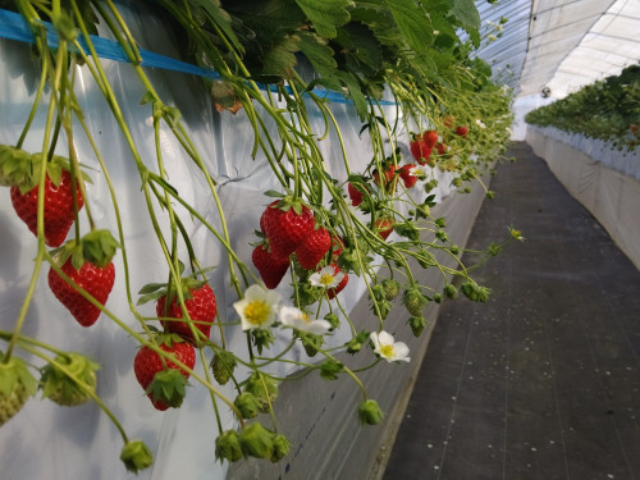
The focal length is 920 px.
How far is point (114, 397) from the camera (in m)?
0.653
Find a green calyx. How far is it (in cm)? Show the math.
Location: (172, 287)
Edges: (138, 298), (211, 268)
Size in pixels = sqrt((211 - 138)**2 + (298 - 268)**2) = 79 px
Physical size ~ 4.6 cm
Distance from the camera = focal length * physical size / size in pixels = 920 * 4.6 / 79 = 53.6 cm
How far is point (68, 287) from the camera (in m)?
0.482
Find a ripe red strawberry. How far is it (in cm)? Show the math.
Location: (51, 208)
Edges: (13, 205), (81, 208)
Size in pixels = sqrt((81 - 13)**2 + (208 - 205)**2) = 68 px
Physical size ~ 3.5 cm
Distance from the camera = focal length * physical size / size in pixels = 920 * 3.5 / 68 = 47.4 cm
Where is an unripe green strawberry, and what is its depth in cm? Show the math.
Location: (67, 383)
Edges: (42, 394), (97, 365)
Size in pixels = sqrt((97 - 42)**2 + (394 - 365)**2) = 62 px
Physical size ~ 2.8 cm
Distance from the camera = focal length * physical size / size in pixels = 920 * 2.8 / 62 = 41.5 cm
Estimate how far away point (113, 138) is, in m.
0.664
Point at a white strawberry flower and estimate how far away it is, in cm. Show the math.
Location: (302, 321)
Edges: (280, 312), (328, 330)
Size in pixels = sqrt((328 - 280)**2 + (330 - 312)**2) = 51 px
Physical size ~ 2.5 cm
Distance from the camera = focal length * physical size / size in pixels = 920 * 2.5 / 51 = 45.1 cm
